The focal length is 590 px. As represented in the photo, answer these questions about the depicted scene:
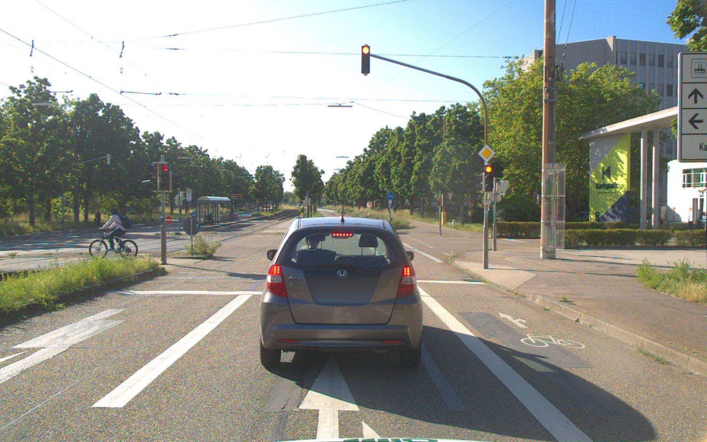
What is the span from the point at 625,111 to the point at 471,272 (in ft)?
134

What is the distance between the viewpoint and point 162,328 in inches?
323

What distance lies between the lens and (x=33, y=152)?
53417 millimetres

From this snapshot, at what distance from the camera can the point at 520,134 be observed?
54.3 m

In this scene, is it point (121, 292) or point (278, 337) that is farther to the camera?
point (121, 292)

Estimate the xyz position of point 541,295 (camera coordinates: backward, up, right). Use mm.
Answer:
(-11569, -1448, 3551)

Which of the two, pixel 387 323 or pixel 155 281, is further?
pixel 155 281

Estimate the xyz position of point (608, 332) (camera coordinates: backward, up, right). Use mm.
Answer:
(-8517, -1564, 3565)

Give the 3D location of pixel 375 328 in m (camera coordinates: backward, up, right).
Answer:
(-5.68, -1.01, 0.15)

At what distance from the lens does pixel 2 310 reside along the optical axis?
857cm

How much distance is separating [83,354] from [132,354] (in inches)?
20.2

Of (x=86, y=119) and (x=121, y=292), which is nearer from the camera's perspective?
(x=121, y=292)

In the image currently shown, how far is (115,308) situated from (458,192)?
47303mm

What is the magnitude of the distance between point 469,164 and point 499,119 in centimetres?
1013

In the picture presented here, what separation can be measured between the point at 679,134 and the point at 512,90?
47326mm

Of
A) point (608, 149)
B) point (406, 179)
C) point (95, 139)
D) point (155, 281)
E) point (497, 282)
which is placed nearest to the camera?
point (155, 281)

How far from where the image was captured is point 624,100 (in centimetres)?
5058

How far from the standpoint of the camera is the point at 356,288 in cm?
578

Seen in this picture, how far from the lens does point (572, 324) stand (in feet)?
30.1

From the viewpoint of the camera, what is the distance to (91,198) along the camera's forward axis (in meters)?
69.4

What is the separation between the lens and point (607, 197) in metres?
50.8

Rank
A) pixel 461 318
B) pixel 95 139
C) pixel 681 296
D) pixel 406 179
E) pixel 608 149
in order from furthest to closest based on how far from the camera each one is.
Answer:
pixel 406 179 > pixel 95 139 > pixel 608 149 > pixel 681 296 > pixel 461 318

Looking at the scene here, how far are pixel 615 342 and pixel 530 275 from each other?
8.72m
